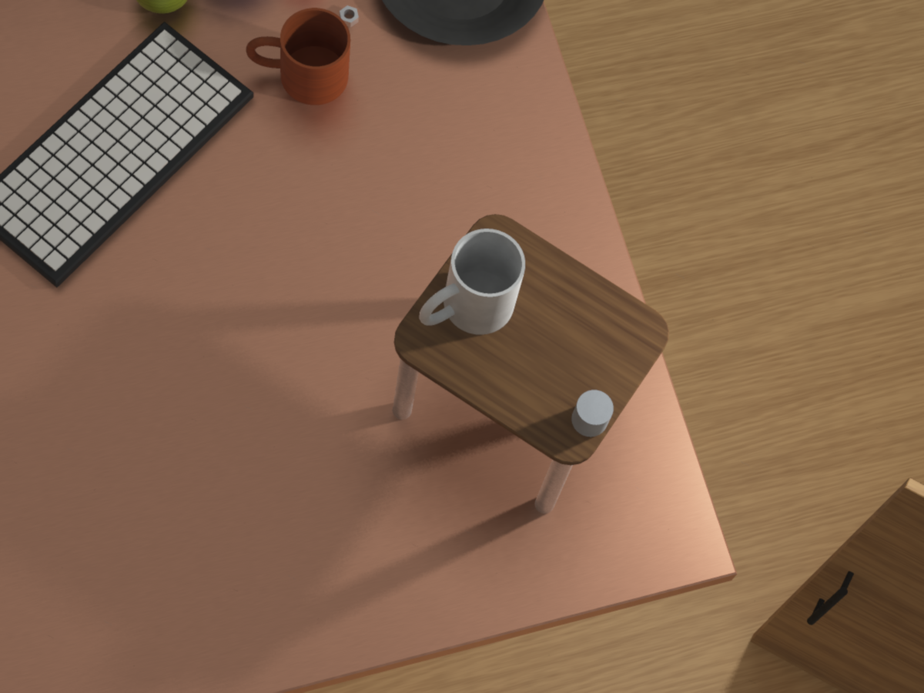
Roughly how far is the cylinder located at (592, 413) from the nut located at (349, 11) in the actual scene? A rough figure will do. Tell me briefly.
0.6 metres or so.
which of the cylinder located at (592, 413) and the mug located at (309, 55) does the camera see from farther away
Tell me briefly.
My answer is the mug.
Any idea how far the point at (343, 287) is from the mug located at (309, 55)? A rough figure will do. Tell me briefly.
About 0.3 metres, straight-line.
Work out how far the nut located at (349, 11) is from the camera's viewpoint. A rough figure will do. Tell me briefly.
Depth: 2.1 metres.
how much farther is the point at (731, 503) compared to the point at (13, 490)
A rough figure will do. Tell me briefly.
The gap is 1.0 metres.
How far off is the point at (89, 201) from whoever took this picture? A rough figure will do. Tell me briefly.
That's 2.0 metres.
